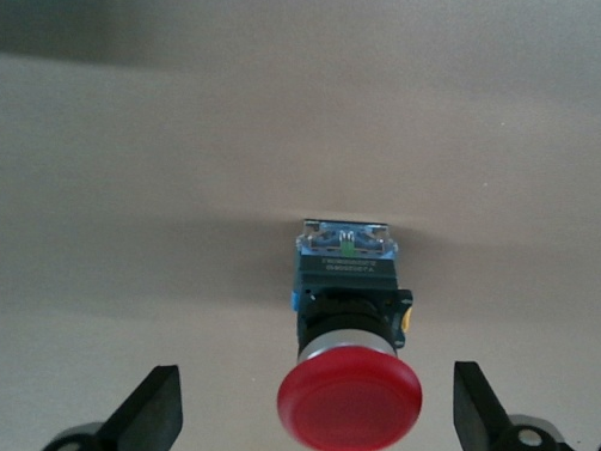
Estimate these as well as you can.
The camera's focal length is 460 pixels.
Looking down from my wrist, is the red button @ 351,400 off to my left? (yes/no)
no

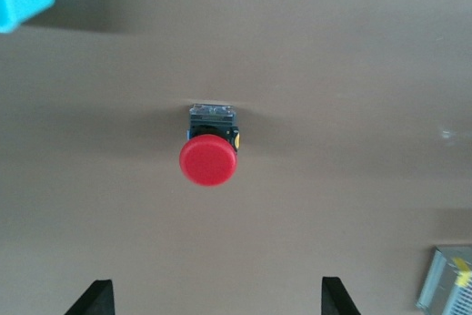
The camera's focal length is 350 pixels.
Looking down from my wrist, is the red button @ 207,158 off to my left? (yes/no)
yes

